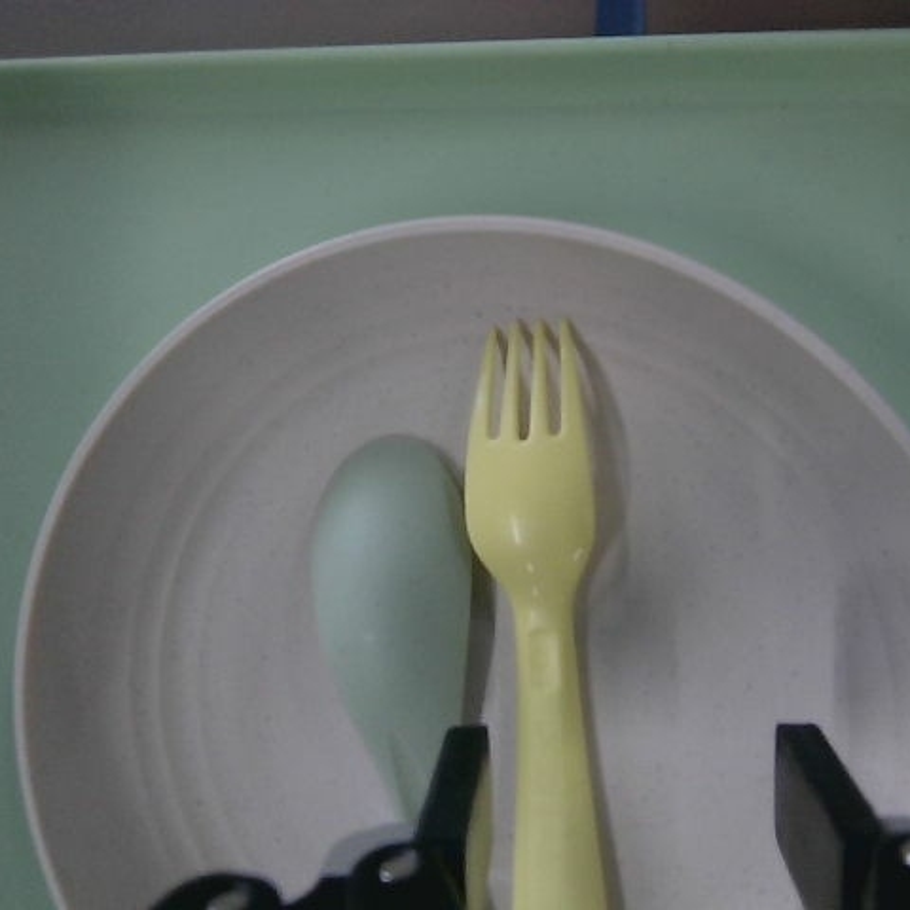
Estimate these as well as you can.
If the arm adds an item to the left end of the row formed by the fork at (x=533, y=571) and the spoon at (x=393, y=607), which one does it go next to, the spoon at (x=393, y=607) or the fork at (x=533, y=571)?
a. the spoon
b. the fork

a

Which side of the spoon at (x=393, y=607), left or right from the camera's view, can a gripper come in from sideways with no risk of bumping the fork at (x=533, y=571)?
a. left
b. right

a

